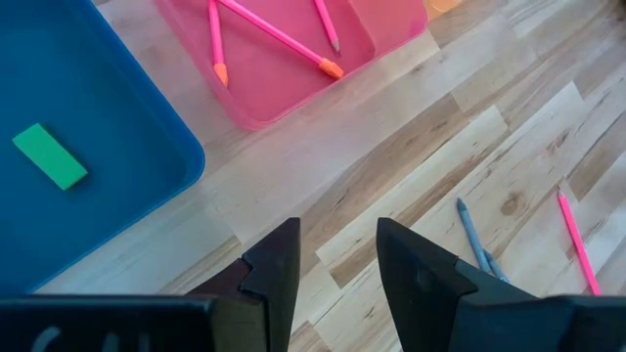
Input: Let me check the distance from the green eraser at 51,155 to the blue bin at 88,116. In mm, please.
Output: That's roughly 37 millimeters.
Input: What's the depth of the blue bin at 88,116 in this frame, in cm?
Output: 23.7 centimeters from the camera.
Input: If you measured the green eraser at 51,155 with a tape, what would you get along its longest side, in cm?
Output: 4.9 centimeters or so.
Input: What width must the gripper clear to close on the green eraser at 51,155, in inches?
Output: 0.8 inches or so.
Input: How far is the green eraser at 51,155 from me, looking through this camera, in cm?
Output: That's 22.3 centimeters.
